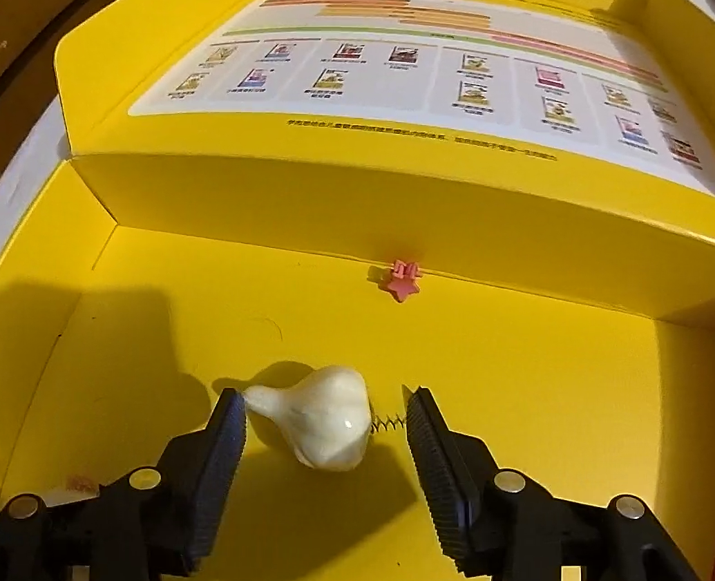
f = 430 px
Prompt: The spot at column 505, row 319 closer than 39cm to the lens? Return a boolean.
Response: true

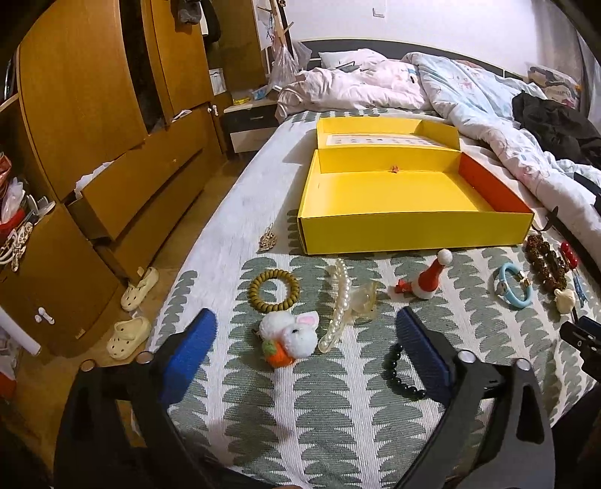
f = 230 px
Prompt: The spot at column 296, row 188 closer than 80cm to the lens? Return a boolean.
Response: true

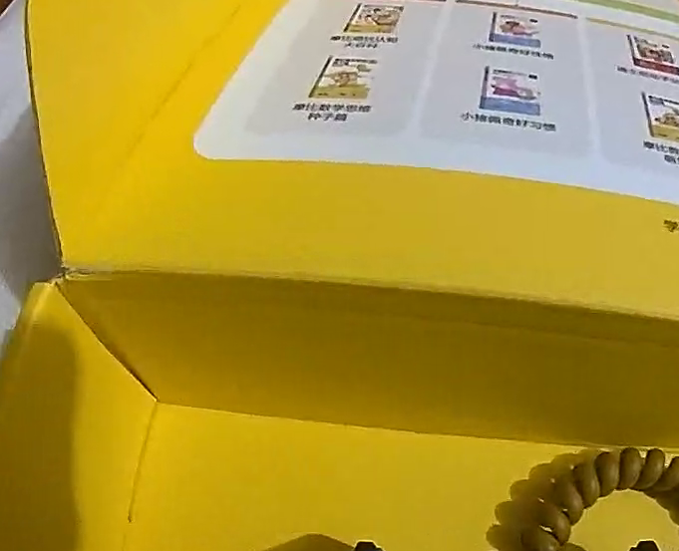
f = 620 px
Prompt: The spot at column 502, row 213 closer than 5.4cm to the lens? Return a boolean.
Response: false

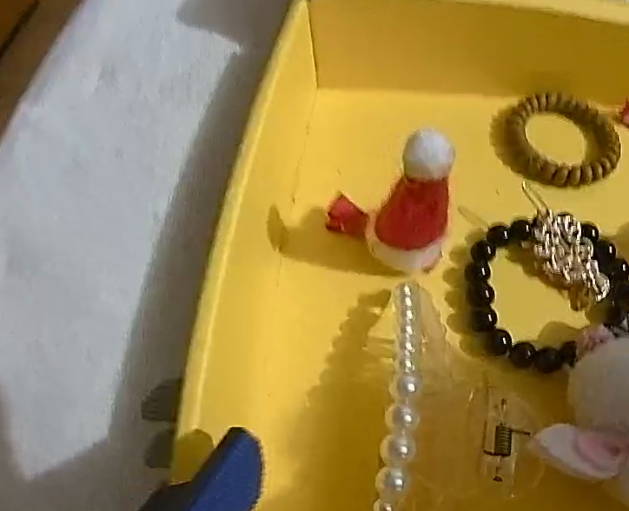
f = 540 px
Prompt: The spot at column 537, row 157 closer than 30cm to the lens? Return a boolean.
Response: true

